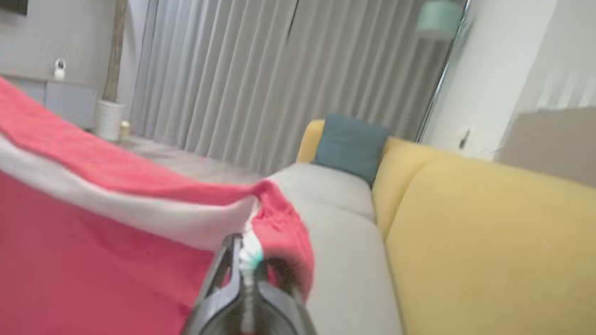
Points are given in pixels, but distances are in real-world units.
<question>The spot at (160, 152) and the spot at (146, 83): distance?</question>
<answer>3.2 feet</answer>
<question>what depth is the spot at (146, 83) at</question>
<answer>12.6 feet</answer>
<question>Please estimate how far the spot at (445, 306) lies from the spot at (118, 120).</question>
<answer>10.9 feet</answer>
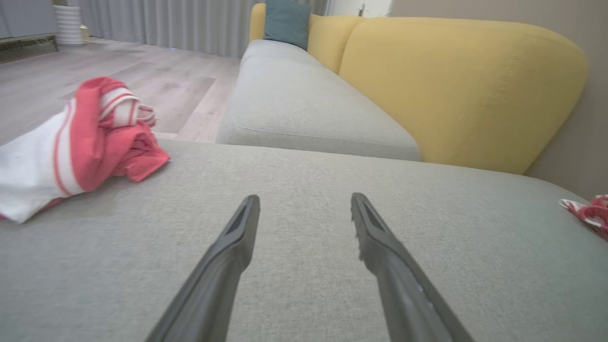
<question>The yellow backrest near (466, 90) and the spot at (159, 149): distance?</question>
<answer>2.3 feet</answer>
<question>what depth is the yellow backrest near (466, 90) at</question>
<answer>1.9 feet</answer>
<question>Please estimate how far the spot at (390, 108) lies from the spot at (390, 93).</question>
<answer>0.2 feet</answer>
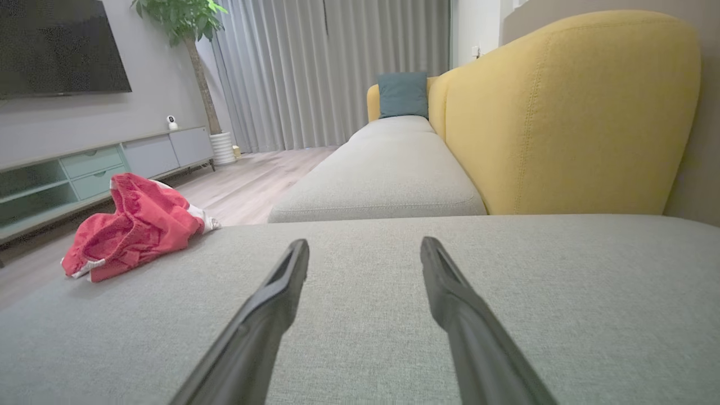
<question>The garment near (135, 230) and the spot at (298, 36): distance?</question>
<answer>12.5 feet</answer>
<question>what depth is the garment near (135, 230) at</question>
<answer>1.3 feet</answer>
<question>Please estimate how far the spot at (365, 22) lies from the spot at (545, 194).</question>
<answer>11.7 feet</answer>
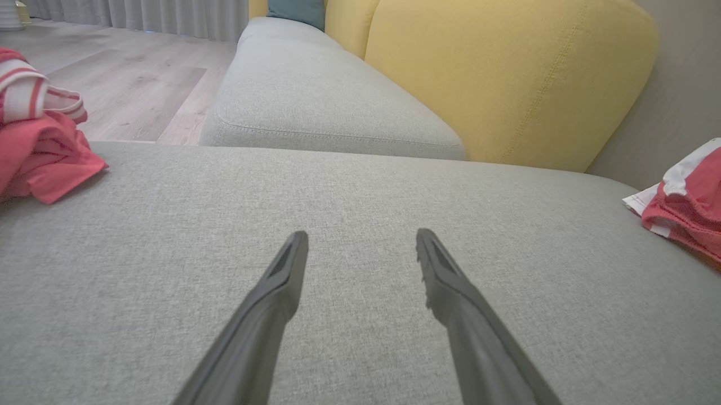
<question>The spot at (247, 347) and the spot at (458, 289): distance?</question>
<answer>0.2 feet</answer>
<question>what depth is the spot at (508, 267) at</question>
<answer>0.7 feet</answer>
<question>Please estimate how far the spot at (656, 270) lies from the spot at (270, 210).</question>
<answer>1.2 feet</answer>
